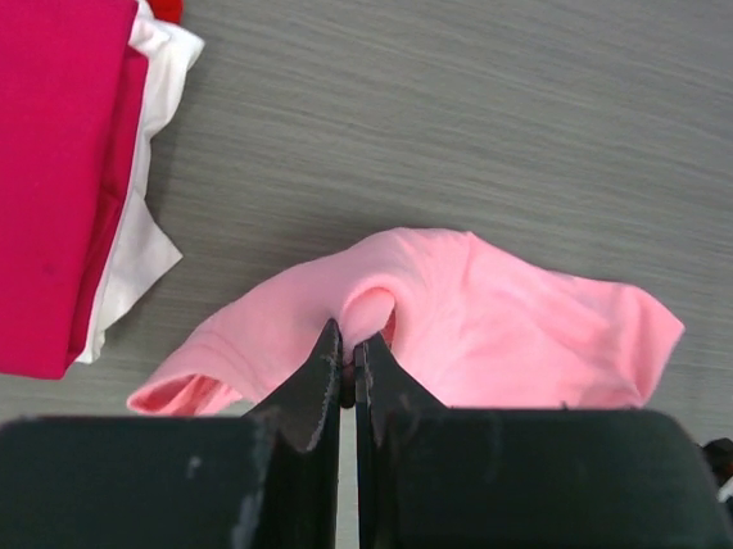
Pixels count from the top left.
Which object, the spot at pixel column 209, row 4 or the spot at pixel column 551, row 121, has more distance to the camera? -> spot at pixel column 551, row 121
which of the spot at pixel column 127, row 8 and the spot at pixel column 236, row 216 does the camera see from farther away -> spot at pixel column 236, row 216
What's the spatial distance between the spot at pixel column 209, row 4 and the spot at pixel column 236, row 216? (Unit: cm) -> 14.8
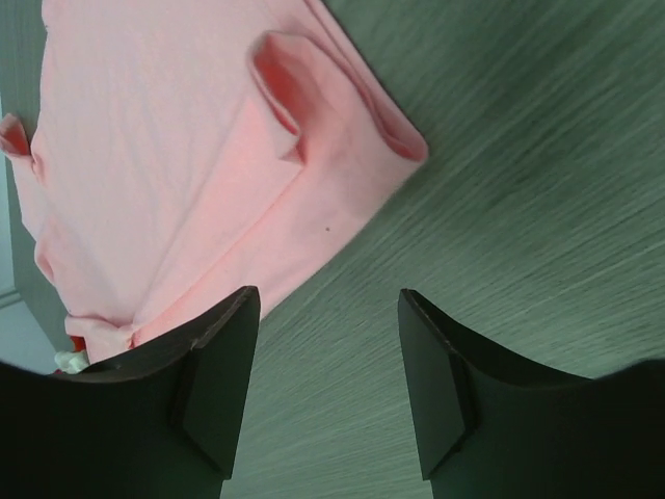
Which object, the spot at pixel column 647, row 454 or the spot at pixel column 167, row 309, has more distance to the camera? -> spot at pixel column 167, row 309
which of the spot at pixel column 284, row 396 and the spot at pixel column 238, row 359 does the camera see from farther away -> spot at pixel column 284, row 396
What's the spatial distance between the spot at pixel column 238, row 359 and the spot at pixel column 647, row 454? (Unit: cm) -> 10.0
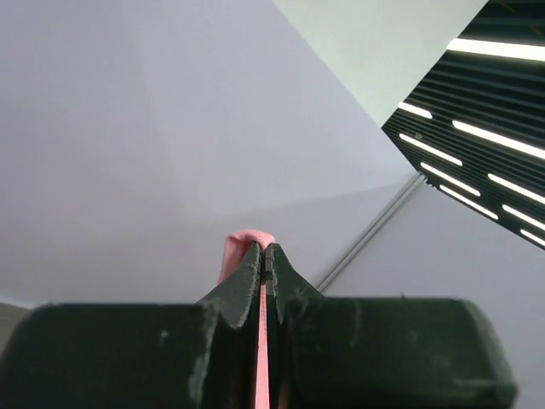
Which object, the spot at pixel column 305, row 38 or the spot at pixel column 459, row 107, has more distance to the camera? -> spot at pixel column 459, row 107
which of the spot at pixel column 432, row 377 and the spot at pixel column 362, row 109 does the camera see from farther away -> spot at pixel column 362, row 109
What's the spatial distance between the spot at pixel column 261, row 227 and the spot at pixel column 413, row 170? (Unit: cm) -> 54.0
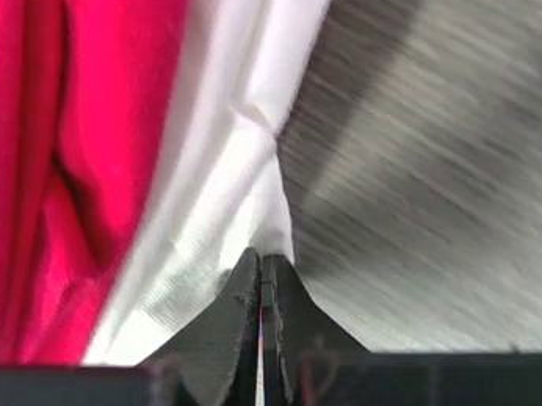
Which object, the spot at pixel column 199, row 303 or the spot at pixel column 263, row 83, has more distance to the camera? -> spot at pixel column 199, row 303
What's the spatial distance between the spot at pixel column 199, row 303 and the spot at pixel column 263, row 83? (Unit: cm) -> 5.6
